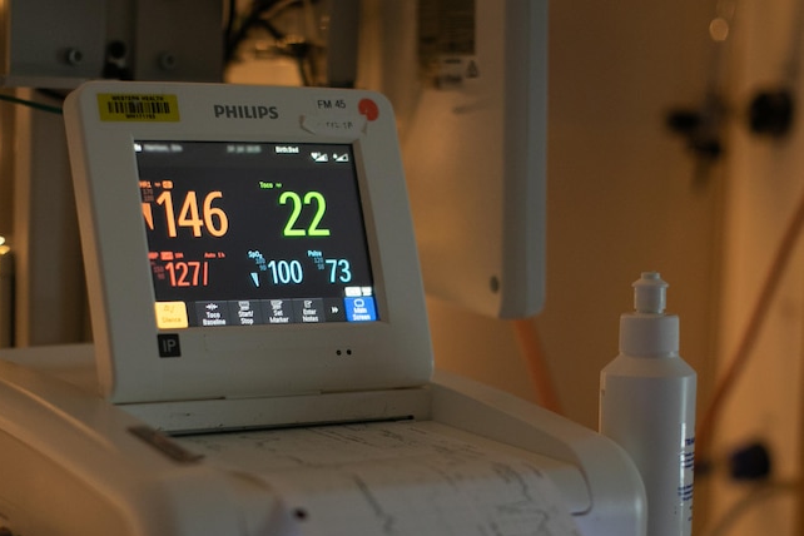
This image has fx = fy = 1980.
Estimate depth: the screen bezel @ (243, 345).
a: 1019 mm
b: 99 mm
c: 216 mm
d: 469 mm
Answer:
a
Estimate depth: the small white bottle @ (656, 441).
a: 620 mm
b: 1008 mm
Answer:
b
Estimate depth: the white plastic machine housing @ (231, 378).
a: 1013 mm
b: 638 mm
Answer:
a
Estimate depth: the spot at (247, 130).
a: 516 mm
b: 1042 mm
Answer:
b
